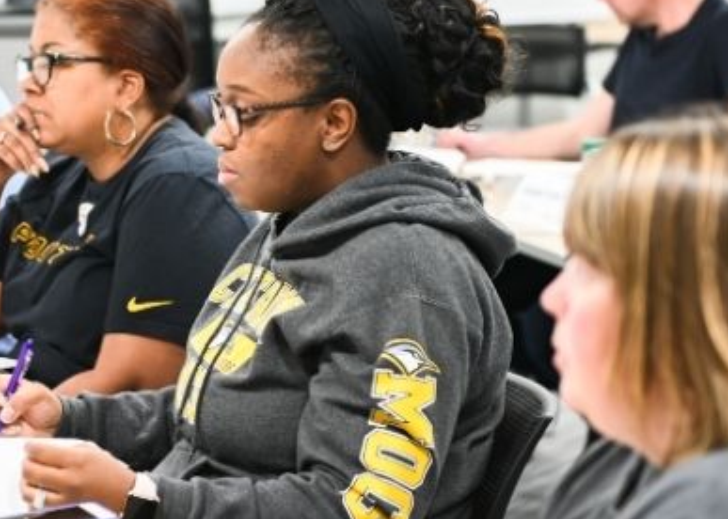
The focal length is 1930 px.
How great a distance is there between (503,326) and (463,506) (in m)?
0.21

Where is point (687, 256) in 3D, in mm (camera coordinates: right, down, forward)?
(194, -2, 1171)

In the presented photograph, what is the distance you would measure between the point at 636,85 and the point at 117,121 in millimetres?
2825

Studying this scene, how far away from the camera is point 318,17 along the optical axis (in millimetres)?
2277

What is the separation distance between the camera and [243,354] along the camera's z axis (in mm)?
2232

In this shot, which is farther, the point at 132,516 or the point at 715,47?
the point at 715,47

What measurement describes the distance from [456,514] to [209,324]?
0.39 metres

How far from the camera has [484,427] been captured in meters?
2.16

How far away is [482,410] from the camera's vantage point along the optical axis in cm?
216

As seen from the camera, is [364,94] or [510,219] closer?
[364,94]

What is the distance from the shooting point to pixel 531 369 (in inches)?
188

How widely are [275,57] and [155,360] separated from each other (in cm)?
63

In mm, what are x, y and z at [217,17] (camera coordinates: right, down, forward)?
(-556, -916, 7309)

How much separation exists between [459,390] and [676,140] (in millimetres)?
878

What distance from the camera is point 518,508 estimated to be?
4.63m

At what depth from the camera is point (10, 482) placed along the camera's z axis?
215 centimetres

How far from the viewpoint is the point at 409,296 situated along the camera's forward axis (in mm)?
2086

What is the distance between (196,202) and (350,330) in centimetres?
77

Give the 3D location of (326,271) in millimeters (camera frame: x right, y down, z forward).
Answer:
(-42, 14, 2156)

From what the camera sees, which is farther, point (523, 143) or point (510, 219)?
point (523, 143)

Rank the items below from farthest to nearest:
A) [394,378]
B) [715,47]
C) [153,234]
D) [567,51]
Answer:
[567,51]
[715,47]
[153,234]
[394,378]

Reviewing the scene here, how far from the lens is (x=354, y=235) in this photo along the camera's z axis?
2.17 metres

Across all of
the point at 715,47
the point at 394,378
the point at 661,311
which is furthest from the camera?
the point at 715,47
